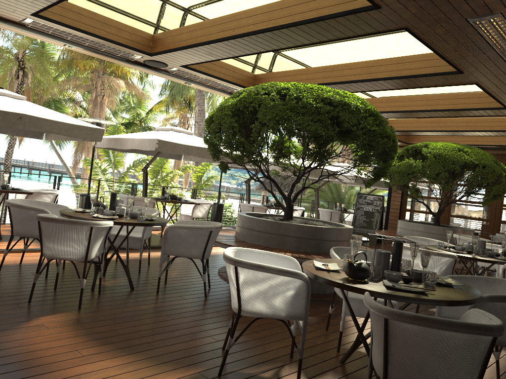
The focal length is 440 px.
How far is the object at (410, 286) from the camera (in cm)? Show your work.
Edge pixels: (383, 283), (431, 291)
True size ≈ 29.0 cm
Size in the image = √((431 - 383)² + (291 - 283)²) = 49 px
Distance from the camera = focal length · true size / size in the image = 440 · 29.0 / 49 = 260.4 cm
